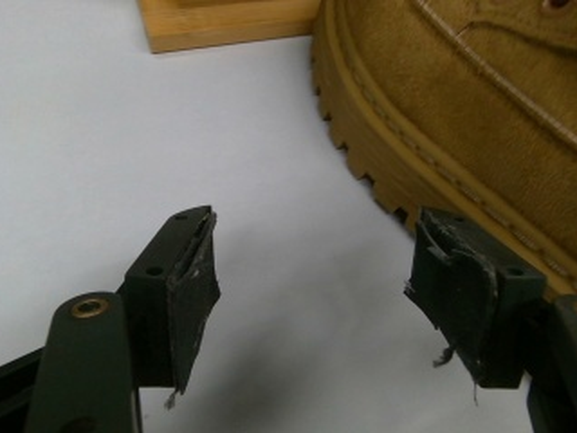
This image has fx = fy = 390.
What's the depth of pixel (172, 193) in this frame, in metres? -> approx. 0.159 metres
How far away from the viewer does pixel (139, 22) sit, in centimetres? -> approx. 21.4 centimetres
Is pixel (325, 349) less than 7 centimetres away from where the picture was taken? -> no
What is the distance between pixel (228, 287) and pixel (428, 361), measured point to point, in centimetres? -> approx. 7.4 centimetres
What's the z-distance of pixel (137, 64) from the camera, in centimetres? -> approx. 19.7 centimetres
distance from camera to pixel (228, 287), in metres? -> approx. 0.141 metres
